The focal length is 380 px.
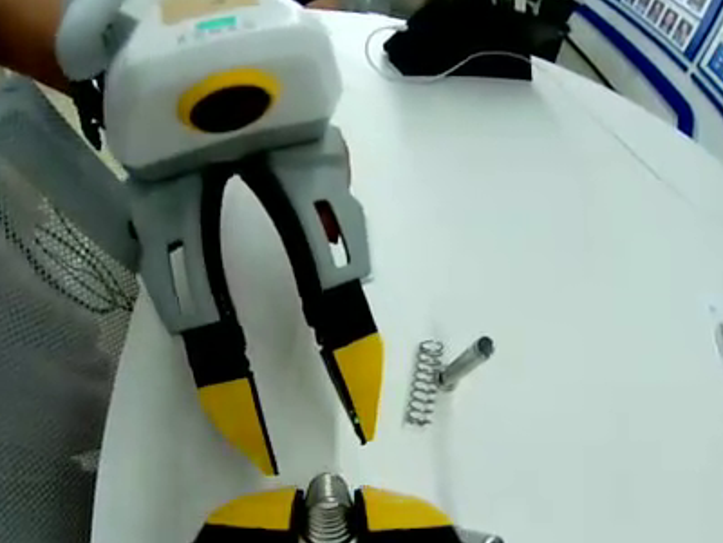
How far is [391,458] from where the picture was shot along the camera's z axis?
199 mm

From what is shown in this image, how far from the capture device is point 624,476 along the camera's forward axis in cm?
20.7

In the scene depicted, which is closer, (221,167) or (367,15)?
(221,167)

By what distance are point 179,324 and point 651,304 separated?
0.396m

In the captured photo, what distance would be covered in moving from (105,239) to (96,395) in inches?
5.62

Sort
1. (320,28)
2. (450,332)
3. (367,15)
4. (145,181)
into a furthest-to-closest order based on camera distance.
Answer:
(367,15), (450,332), (145,181), (320,28)

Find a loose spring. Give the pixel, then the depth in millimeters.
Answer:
(427, 381), 223 millimeters

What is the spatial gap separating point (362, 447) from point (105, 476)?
0.515ft

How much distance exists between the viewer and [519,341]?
0.830ft

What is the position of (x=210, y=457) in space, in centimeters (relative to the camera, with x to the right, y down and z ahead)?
(-8.4, 10.3, 18.3)

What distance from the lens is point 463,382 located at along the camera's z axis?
0.230 meters

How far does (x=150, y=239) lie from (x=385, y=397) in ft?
0.518

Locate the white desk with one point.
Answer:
[559, 227]

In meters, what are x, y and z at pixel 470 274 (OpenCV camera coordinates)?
(0.081, 0.001, 0.276)

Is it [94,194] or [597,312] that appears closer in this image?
[94,194]

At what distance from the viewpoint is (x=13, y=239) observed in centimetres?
17.7

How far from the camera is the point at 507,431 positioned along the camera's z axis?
21.7 cm

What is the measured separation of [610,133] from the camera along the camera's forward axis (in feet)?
1.524

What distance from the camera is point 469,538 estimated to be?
14.5cm
